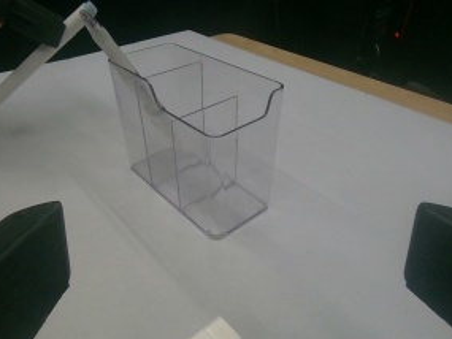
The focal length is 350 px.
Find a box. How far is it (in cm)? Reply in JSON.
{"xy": [224, 156], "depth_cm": 20.9}
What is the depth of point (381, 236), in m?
0.25
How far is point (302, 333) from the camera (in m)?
0.19
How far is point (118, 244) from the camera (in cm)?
25.0
